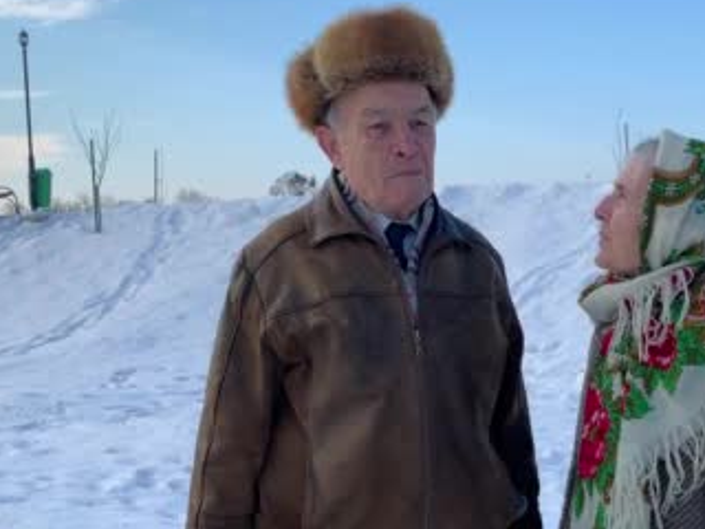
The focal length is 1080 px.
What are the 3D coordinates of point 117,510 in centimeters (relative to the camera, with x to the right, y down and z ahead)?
(-127, 134, 601)

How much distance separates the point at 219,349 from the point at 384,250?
14.8 inches

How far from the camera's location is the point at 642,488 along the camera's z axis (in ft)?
6.32

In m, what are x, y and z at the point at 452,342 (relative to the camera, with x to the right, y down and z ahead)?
(0.20, 0.16, 2.16)

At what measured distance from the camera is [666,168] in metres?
1.94

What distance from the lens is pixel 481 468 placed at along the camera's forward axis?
2.17m

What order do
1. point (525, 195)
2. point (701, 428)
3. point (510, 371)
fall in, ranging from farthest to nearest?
point (525, 195) > point (510, 371) > point (701, 428)

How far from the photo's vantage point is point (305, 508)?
82.8 inches

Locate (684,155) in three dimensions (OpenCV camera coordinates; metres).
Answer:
(0.61, -0.20, 1.94)

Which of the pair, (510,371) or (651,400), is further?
(510,371)

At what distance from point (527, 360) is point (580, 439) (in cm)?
751

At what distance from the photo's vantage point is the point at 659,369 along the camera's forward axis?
1.97 metres

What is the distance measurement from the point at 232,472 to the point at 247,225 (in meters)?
15.0

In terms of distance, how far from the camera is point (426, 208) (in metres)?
2.27

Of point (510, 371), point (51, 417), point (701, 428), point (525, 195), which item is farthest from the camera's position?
point (525, 195)

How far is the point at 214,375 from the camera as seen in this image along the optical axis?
83.8 inches

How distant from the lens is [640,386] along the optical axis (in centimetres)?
199

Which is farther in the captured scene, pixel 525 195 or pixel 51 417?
pixel 525 195

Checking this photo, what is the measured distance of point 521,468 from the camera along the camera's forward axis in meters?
2.36

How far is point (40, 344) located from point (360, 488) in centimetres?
1163

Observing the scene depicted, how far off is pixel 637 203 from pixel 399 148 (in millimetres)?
487

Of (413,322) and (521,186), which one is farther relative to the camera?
(521,186)

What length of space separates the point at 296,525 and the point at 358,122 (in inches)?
31.9
